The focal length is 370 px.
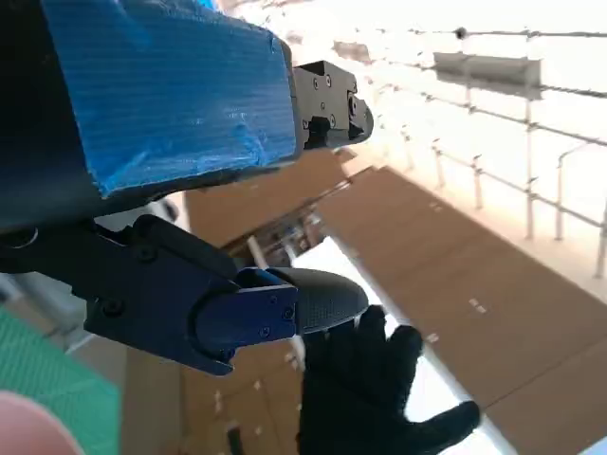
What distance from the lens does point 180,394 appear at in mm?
2522

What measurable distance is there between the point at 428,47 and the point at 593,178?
5.605ft

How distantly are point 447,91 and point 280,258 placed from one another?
2.188m

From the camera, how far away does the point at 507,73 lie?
266.7 cm

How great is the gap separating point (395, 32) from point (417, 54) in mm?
352

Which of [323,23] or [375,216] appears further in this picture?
[323,23]

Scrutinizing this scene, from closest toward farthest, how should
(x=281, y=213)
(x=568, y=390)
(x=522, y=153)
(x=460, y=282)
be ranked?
(x=568, y=390)
(x=460, y=282)
(x=522, y=153)
(x=281, y=213)

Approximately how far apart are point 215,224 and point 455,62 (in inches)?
105.69

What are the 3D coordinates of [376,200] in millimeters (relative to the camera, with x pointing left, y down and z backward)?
(-710, -283, -3590)

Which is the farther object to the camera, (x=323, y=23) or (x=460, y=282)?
(x=323, y=23)

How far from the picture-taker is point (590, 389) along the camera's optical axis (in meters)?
1.730

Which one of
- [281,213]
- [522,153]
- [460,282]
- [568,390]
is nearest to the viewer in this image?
[568,390]

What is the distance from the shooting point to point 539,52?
2390 millimetres

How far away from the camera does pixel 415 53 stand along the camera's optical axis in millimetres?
3441

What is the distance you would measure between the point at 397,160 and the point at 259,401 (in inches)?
129.60

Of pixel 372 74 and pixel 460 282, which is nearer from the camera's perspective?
pixel 460 282

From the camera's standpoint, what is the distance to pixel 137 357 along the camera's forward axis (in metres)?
2.254

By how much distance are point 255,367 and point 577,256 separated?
7.983ft

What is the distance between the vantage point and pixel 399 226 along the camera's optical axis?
10.382 feet

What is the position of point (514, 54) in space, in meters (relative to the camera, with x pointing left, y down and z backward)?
(-1.463, -1.210, -2.539)

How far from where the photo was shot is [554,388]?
178.6cm

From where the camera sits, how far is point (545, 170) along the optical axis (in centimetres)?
280.5

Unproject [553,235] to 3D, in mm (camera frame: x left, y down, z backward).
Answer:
(-1984, 45, -2913)
